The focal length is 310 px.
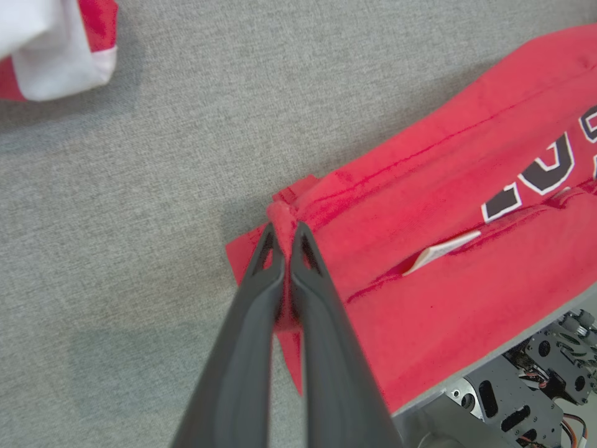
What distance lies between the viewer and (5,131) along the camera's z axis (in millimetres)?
118

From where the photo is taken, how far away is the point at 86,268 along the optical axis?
0.429ft

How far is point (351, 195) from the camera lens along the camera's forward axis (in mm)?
152

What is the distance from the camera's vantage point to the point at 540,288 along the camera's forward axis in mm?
211

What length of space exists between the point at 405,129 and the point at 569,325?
1.749ft

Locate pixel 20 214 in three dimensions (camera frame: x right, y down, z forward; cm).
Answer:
(-12.1, -0.4, 12.2)

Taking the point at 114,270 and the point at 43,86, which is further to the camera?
the point at 114,270

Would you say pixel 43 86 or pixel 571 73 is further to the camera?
pixel 571 73

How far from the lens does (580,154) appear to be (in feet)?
0.697

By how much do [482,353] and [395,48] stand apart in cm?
19.1

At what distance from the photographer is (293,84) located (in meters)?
0.152

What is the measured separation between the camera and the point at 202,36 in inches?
5.47

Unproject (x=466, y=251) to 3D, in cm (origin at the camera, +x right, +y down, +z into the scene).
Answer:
(10.0, 1.6, 18.9)

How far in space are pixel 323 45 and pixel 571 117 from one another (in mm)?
172

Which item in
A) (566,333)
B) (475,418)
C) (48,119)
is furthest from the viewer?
(566,333)

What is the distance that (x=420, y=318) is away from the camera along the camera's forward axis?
7.12 inches

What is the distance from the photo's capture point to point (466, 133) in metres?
0.167

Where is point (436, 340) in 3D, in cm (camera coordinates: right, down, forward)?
(8.1, 6.9, 18.7)

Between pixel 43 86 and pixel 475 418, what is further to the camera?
pixel 475 418

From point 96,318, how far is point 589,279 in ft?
1.022

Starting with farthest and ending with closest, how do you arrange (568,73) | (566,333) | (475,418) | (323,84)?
(566,333) → (475,418) → (568,73) → (323,84)

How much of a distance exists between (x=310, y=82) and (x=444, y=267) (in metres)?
0.129

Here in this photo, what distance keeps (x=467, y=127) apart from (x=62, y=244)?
20.9 cm
